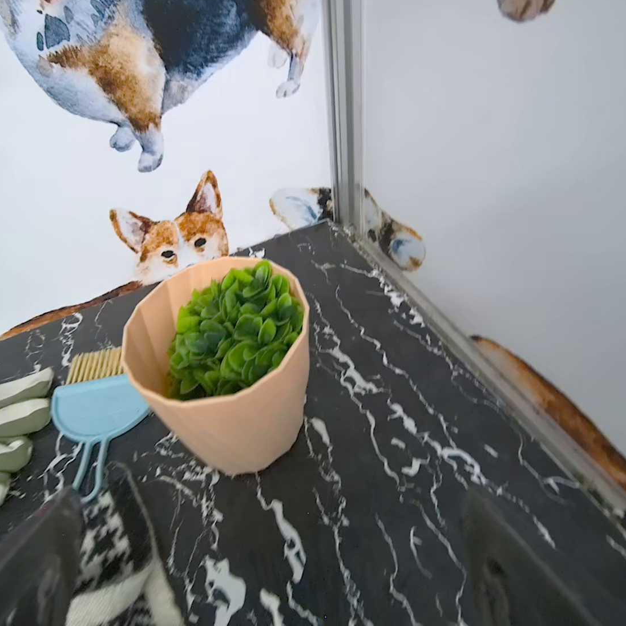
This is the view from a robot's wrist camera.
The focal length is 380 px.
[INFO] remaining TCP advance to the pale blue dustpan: 22.1 centimeters
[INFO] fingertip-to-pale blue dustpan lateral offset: left by 17.4 centimeters
